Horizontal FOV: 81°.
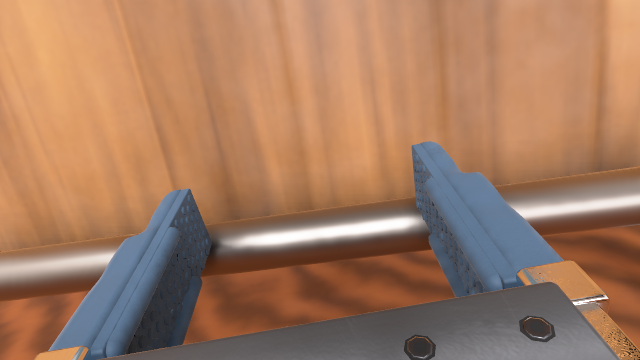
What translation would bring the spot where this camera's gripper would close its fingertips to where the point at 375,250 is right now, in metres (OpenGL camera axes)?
(0.029, -0.023, -0.005)

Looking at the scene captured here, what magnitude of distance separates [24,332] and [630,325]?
33.9cm

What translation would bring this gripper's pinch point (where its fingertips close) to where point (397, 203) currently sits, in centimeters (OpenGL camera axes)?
(3.9, -0.3, -0.7)

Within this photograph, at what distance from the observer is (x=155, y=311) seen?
0.348ft

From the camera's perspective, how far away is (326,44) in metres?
0.341

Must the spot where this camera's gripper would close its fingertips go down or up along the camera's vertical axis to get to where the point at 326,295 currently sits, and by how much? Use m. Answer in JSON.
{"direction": "down", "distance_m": 0.063}

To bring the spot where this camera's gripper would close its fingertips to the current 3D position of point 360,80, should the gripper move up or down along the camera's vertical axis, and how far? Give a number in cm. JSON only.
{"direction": "up", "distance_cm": 9.9}

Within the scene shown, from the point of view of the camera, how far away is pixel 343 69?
34.8 centimetres

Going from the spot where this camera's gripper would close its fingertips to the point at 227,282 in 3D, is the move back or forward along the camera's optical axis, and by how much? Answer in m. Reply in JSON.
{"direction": "forward", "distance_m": 0.106}

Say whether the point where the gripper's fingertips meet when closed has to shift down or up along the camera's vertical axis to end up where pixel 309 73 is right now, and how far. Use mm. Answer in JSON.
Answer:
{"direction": "up", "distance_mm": 106}

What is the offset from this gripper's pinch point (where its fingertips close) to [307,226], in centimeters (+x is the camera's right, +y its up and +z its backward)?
(0.0, -1.3, -0.6)

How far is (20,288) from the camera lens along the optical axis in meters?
0.170

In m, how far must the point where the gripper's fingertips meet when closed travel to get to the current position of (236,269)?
0.046

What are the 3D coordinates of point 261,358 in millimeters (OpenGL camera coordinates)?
(-10, -29, -61)

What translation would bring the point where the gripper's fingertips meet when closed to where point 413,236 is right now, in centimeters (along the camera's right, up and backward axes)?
(4.4, -1.7, -0.1)

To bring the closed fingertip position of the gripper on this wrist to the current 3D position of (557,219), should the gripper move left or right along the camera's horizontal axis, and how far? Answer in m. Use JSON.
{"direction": "right", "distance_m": 0.100}

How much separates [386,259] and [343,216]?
4.30 inches

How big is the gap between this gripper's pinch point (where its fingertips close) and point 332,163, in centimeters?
22.4

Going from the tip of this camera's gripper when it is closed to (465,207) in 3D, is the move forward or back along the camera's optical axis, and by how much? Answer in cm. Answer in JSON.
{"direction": "back", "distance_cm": 5.0}

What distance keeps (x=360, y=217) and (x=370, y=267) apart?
0.334 feet
